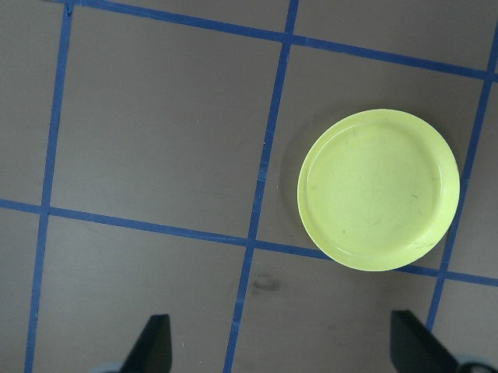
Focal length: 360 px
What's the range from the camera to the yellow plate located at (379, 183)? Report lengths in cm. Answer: 41.3 centimeters.
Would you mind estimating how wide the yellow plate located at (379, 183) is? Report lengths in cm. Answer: 18.3 centimeters.
